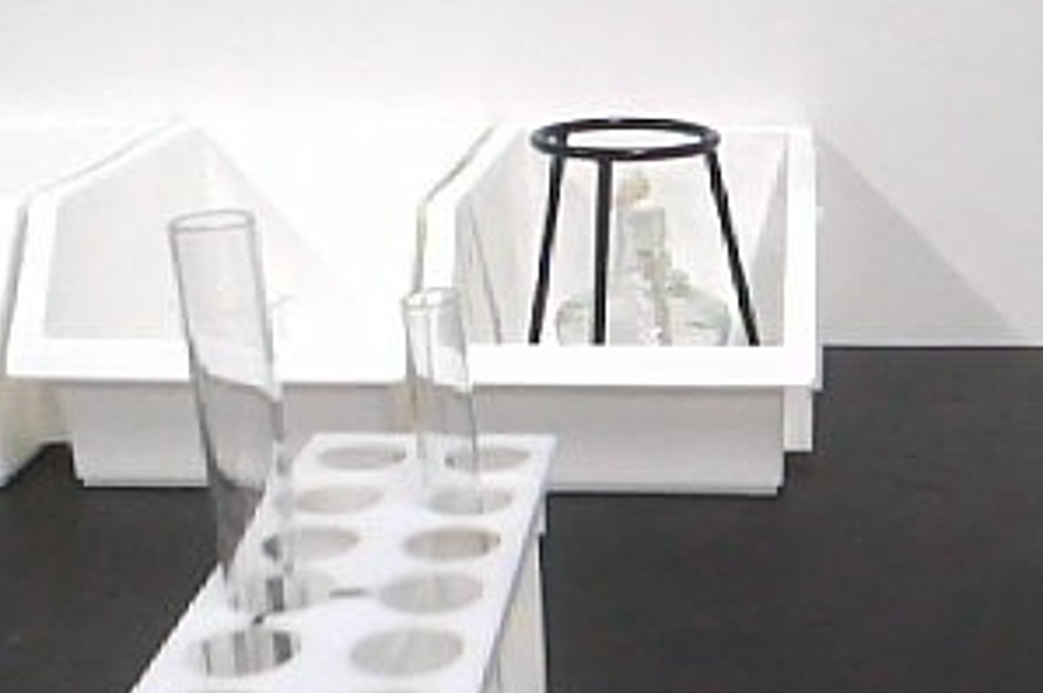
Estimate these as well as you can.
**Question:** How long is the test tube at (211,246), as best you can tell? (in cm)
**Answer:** 8.6 centimeters.

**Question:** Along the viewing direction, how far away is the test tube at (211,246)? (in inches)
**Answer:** 13.9 inches.

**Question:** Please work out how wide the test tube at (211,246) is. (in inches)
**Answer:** 0.7 inches.

